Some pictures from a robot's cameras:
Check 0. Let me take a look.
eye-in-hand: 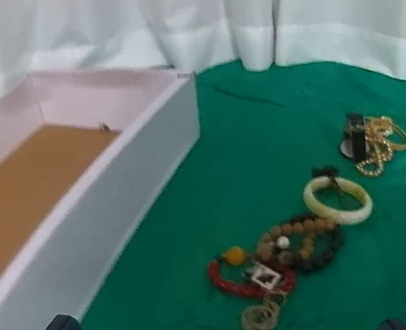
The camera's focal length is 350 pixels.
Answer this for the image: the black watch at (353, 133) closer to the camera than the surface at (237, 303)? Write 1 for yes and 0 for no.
0

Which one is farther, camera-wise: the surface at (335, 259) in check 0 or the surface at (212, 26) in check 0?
Ranking the surface at (335, 259) in check 0 and the surface at (212, 26) in check 0 by depth, the farther comes out as the surface at (212, 26) in check 0.

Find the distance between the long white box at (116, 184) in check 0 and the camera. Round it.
The photo places the long white box at (116, 184) in check 0 at a depth of 32 centimetres.

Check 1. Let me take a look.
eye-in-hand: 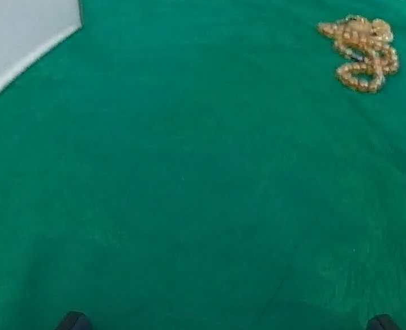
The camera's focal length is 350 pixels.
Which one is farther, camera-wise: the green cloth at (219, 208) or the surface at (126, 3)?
Between the surface at (126, 3) and the green cloth at (219, 208), the one that lies farther from the camera is the surface at (126, 3).

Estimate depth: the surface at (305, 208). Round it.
The depth of the surface at (305, 208) is 14 centimetres.

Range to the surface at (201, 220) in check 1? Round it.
The depth of the surface at (201, 220) in check 1 is 14 centimetres.

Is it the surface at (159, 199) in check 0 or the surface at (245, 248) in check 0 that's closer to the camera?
Between the surface at (159, 199) in check 0 and the surface at (245, 248) in check 0, the one more in the foreground is the surface at (245, 248) in check 0.

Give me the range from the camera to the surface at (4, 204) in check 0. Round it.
The surface at (4, 204) in check 0 lies at roughly 43 centimetres from the camera.

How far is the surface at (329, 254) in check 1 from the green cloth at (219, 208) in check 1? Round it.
The surface at (329, 254) in check 1 and the green cloth at (219, 208) in check 1 sit about 5 centimetres from each other.

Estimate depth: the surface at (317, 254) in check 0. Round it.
In camera coordinates, the surface at (317, 254) in check 0 has a depth of 32 centimetres.

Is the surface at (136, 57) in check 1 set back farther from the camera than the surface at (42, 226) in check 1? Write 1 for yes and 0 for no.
1

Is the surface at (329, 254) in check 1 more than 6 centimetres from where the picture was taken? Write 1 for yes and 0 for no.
1

